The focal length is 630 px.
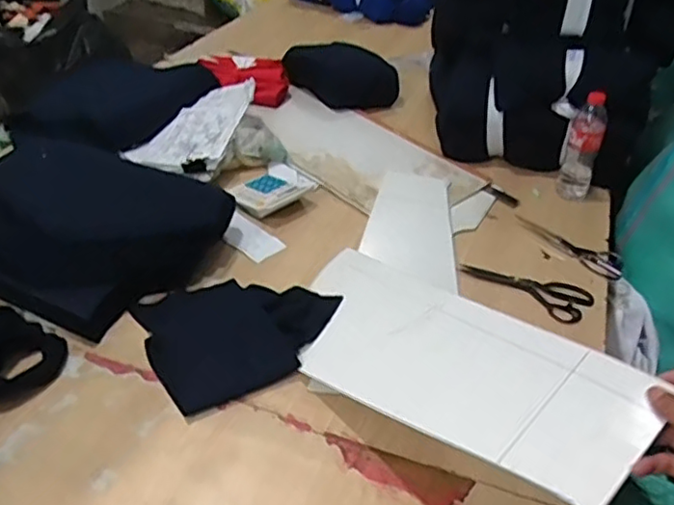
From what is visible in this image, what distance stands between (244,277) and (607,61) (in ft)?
2.997

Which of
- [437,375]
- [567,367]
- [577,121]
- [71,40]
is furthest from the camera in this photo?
[71,40]

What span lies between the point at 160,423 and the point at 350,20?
176.6 cm

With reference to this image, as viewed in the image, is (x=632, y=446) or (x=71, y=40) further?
(x=71, y=40)

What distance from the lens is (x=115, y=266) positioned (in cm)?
99.7

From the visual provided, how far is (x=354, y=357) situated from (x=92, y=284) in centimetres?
42.0

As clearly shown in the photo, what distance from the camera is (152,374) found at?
2.840 feet

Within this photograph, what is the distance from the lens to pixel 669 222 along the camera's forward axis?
42.78 inches

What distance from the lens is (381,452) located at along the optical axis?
2.570 ft

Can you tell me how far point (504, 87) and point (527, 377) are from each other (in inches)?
30.33

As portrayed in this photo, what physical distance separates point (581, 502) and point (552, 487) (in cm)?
2.9

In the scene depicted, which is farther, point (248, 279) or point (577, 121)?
point (577, 121)

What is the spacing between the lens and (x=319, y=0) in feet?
7.336

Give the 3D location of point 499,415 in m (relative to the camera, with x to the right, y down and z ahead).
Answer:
(0.168, 0.168, 0.640)

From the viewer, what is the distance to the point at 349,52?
1645mm

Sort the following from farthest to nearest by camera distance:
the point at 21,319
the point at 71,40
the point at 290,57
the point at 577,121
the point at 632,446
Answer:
the point at 71,40, the point at 290,57, the point at 577,121, the point at 21,319, the point at 632,446

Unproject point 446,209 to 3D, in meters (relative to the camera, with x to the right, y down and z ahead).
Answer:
(0.217, -0.085, 1.226)

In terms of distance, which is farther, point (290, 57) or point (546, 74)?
point (290, 57)

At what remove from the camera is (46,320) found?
3.049 ft

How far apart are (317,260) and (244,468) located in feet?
1.331

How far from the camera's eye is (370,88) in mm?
1648

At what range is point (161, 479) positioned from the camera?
2.460ft

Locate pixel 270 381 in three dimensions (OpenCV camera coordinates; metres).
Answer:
(-0.090, 0.175, 0.860)
